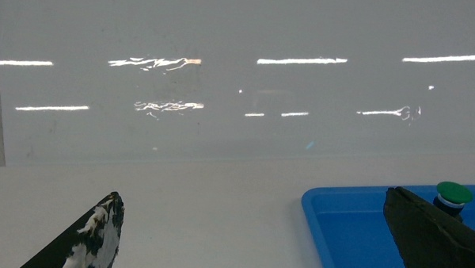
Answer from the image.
1. wrist cam says up or down from the gripper axis for the blue plastic box?
down
2. whats the distance to the green button from the gripper fingers
[centimetres] Digits only.
40.2
3. Figure out whether the blue plastic box lies left or right of the hand.
right
4. Tell me the distance from the viewpoint to the blue plastic box. [centimetres] Digits only.
47.2
